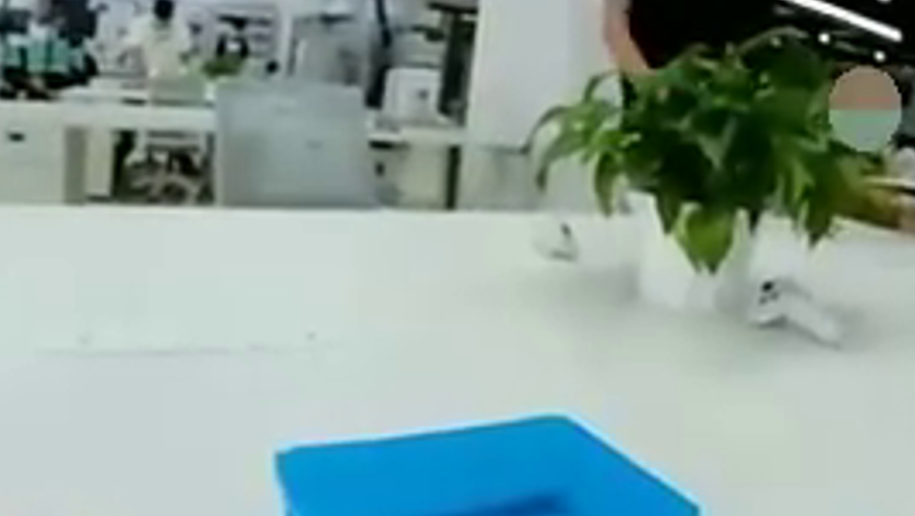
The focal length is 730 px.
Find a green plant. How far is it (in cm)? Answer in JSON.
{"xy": [727, 139], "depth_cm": 69.8}
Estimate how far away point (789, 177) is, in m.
0.728
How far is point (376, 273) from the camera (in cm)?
84.4
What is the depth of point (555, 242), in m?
1.048
